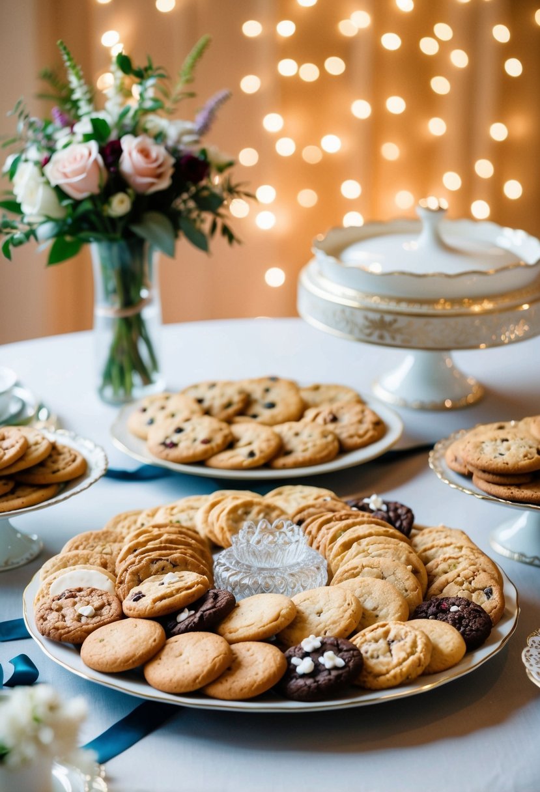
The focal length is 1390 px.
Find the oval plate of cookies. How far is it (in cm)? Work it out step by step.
Location: (272, 697)
Edges: (51, 658), (506, 642)
Size in pixels = √((506 - 51)² + (658 - 642)²) = 455 px
Actual size ≈ 34.3 cm
Depth = focal length · actual size / size in pixels = 1390 · 34.3 / 455 = 104.8 cm
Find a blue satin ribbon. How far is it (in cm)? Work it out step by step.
Location: (131, 729)
Edges: (95, 752), (173, 704)
Size in pixels = √((173 - 95)² + (752 - 704)²) = 92 px
Actual size ≈ 6.9 cm
Depth = focal length · actual size / size in pixels = 1390 · 6.9 / 92 = 104.2 cm
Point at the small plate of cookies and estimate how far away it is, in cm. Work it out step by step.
Location: (256, 428)
Edges: (111, 431), (400, 428)
Size in pixels = √((400 - 111)² + (431 - 428)²) = 289 px
Actual size ≈ 30.2 cm
Depth = focal length · actual size / size in pixels = 1390 · 30.2 / 289 = 145.3 cm
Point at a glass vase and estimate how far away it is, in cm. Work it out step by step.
Location: (127, 319)
Edges: (125, 238), (128, 400)
Size in pixels = √((128 - 125)² + (400 - 238)²) = 162 px
Actual size ≈ 18.4 cm
Depth = focal length · actual size / size in pixels = 1390 · 18.4 / 162 = 157.9 cm
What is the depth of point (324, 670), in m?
1.029
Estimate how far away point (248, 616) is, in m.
1.078
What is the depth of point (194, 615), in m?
1.067
